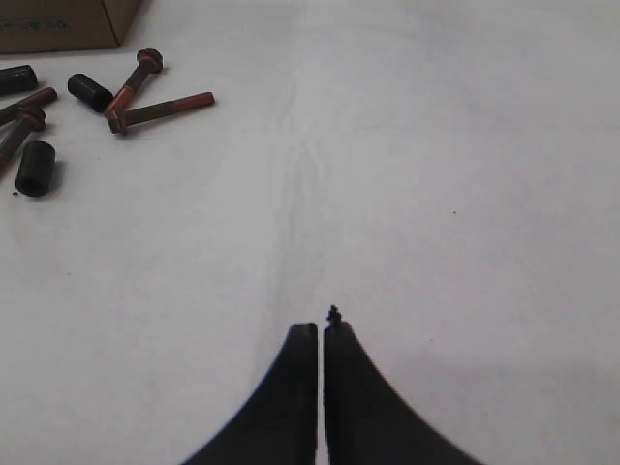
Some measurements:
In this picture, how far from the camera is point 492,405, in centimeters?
Depth: 20.7 cm.

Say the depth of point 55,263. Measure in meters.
Approximately 0.268 m.

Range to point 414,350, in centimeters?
I'd estimate 22.4 cm.

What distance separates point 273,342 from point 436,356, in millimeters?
Estimated: 77 mm.

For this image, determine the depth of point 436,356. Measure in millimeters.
I'd estimate 222 mm.

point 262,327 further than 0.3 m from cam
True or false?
False

